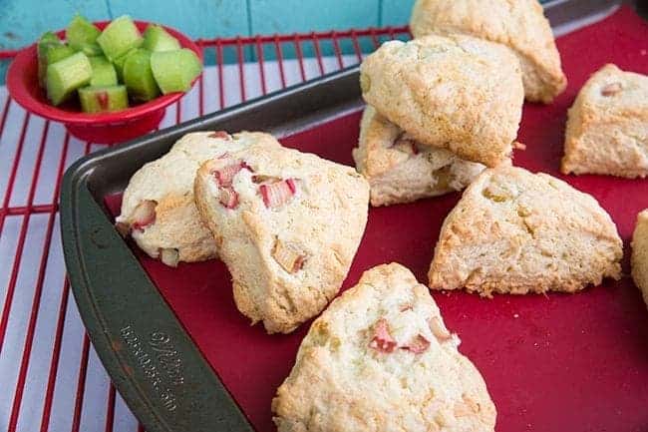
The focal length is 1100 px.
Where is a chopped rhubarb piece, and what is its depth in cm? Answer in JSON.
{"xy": [229, 173], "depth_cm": 45.8}
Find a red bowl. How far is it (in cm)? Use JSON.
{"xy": [89, 121], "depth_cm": 54.8}
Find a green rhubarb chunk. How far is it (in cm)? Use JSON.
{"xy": [67, 77], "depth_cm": 56.0}
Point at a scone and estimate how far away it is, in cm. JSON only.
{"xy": [524, 237], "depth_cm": 46.2}
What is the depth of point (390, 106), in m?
0.482
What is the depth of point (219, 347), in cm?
45.0
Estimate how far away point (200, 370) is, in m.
0.430
